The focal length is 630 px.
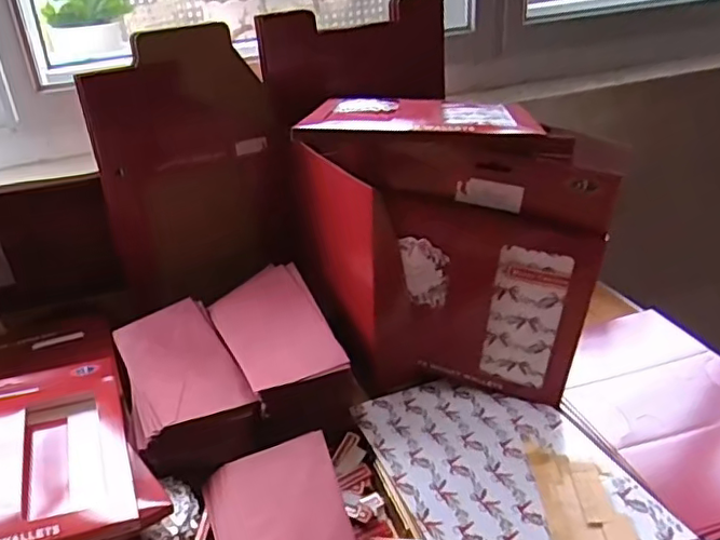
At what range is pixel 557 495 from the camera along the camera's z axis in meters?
0.521

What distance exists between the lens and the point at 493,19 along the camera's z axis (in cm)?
87.7

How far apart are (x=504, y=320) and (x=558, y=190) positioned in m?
0.129

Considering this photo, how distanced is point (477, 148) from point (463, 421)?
10.00 inches

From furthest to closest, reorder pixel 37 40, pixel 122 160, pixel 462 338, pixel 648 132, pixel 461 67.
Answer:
pixel 648 132
pixel 461 67
pixel 37 40
pixel 122 160
pixel 462 338

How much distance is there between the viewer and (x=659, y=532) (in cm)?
48.9

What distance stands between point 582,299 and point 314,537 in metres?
0.290

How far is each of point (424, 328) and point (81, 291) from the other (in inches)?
17.55

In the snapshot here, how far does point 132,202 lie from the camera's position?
2.275 feet

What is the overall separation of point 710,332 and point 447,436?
143.5 centimetres

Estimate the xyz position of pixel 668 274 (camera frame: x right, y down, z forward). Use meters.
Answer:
(0.826, 0.013, 1.765)

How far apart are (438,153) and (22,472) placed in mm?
422

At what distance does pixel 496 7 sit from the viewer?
0.869 m

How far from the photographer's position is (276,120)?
28.90 inches

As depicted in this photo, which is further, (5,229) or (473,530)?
(5,229)

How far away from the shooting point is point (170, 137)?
0.684 m

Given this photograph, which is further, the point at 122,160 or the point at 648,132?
the point at 648,132

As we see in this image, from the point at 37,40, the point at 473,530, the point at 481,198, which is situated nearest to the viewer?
the point at 473,530

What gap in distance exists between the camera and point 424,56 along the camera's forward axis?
76.7cm

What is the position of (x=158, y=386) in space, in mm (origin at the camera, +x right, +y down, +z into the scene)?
(-193, 111, 591)

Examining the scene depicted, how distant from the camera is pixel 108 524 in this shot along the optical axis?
442mm

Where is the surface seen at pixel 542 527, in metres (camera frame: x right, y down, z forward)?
(0.139, 0.197, 0.496)

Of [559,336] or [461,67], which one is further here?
[461,67]
